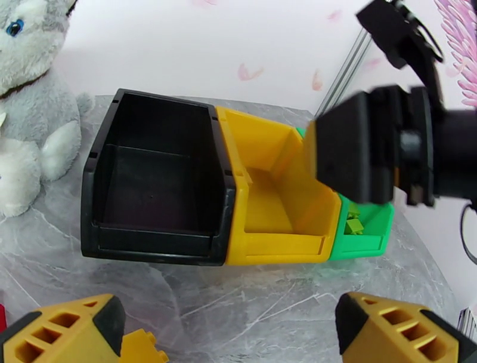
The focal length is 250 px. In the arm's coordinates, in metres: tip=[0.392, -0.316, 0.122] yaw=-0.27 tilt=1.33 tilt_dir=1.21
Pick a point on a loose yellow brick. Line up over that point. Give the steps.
Loose yellow brick: pixel (140, 352)
Where the gripper would land: (181, 350)
Gap right in the picture ≈ -0.033 m
Gap up in the picture ≈ -0.012 m
Picture right, in the arm's axes = (cos(yaw), sin(yaw)) = (cos(-0.27), sin(-0.27)) = (0.964, -0.267)
Picture up, in the arm's axes = (-sin(yaw), cos(yaw)) = (0.267, 0.964)
Move = gap right × picture right + gap up × picture up = -0.033 × (0.964, -0.267) + (-0.012) × (0.267, 0.964) = (-0.035, -0.003) m
Goal = tip + move = (0.392, -0.316) + (-0.035, -0.003) = (0.357, -0.319) m
Length of the move = √((-0.035)² + (-0.003)²) = 0.035 m
Lined up before moving (within 0.02 m)? 0.035 ≥ 0.02, so no
